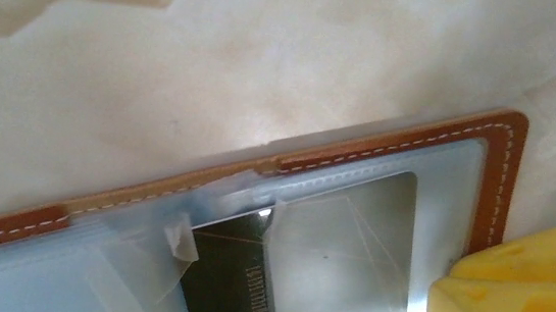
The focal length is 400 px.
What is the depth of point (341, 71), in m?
0.079
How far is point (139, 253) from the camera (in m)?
0.086
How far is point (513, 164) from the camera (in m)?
0.095
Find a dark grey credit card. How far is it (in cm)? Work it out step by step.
Location: (226, 284)
Edge pixels: (181, 281), (267, 276)
Apparent size = √((267 − 181)² + (281 − 276)²) = 86 px
Actual size ≈ 2.0 cm
Distance = focal length × actual size ÷ apparent size = 400 × 2.0 ÷ 86 = 9.3 cm
